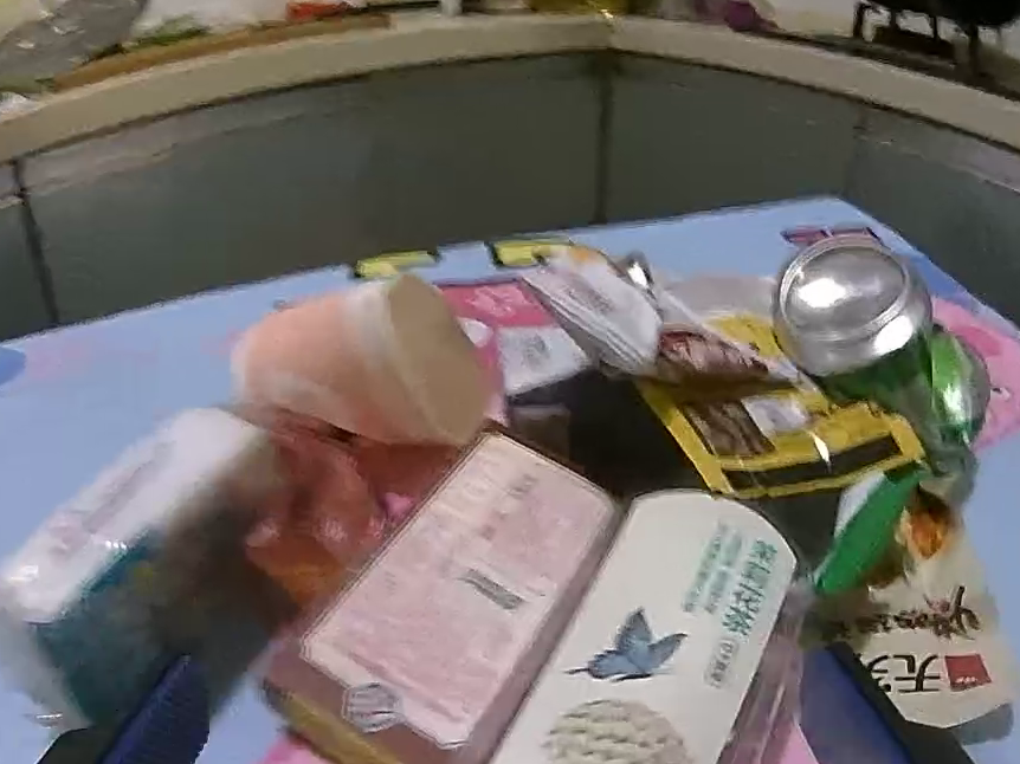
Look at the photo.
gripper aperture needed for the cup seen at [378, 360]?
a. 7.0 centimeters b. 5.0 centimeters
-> b
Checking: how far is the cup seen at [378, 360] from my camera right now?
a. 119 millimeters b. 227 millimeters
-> b
